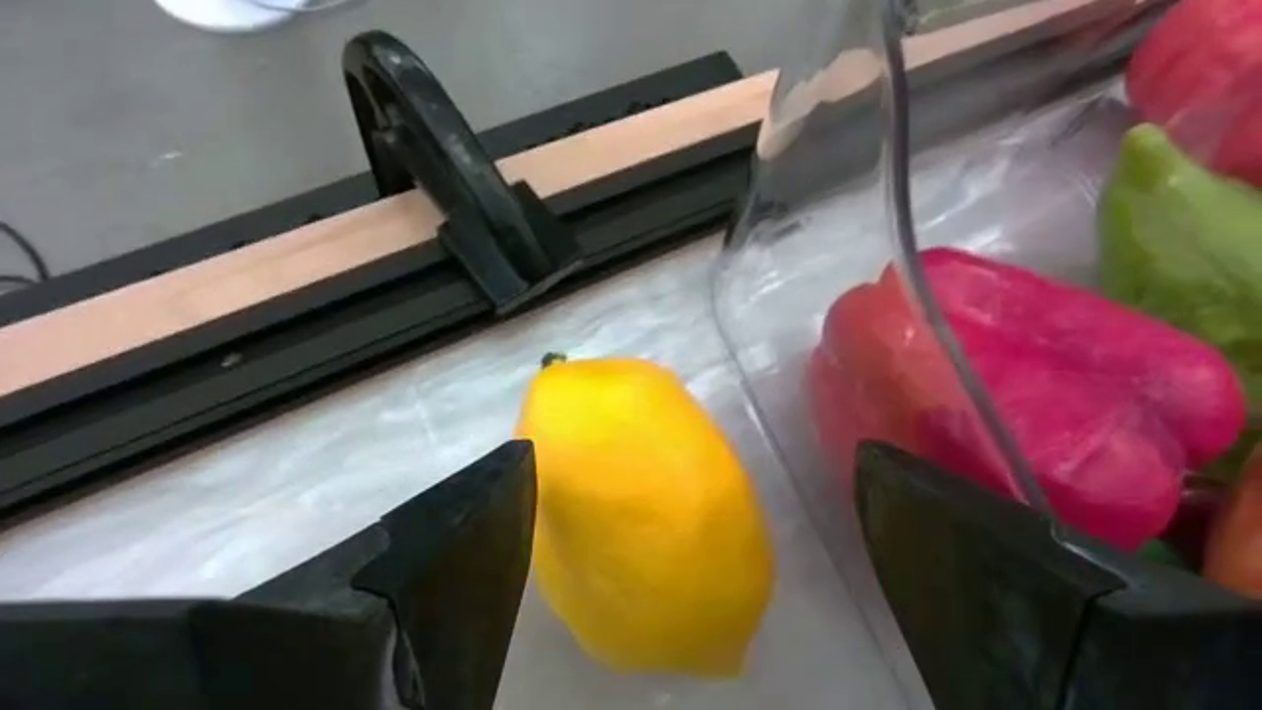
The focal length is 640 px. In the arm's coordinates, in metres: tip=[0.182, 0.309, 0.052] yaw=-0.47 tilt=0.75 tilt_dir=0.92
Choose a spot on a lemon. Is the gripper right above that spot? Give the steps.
Lemon: pixel (641, 517)
Going straight down, the gripper lands at: (689, 478)
Offset right in the picture ≈ -0.008 m
Offset up in the picture ≈ -0.007 m
Picture right, in the arm's axes = (cos(yaw), sin(yaw)) = (cos(-0.47), sin(-0.47)) = (0.892, -0.453)
Picture up, in the arm's axes = (-sin(yaw), cos(yaw)) = (0.453, 0.892)
Move = offset right × picture right + offset up × picture up = -0.008 × (0.892, -0.453) + (-0.007) × (0.453, 0.892) = (-0.010, -0.003) m
Target = tip + move = (0.182, 0.309) + (-0.010, -0.003) = (0.172, 0.306) m
Length of the move = √((-0.010)² + (-0.003)²) = 0.010 m
Lined up (within 0.02 m)? 0.010 < 0.02, so yes
